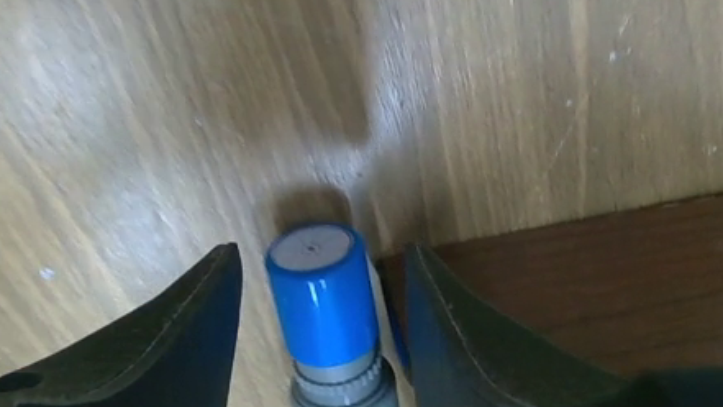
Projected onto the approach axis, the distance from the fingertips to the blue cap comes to 0.8 centimeters.
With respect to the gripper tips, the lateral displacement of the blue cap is 0.2 centimeters left.
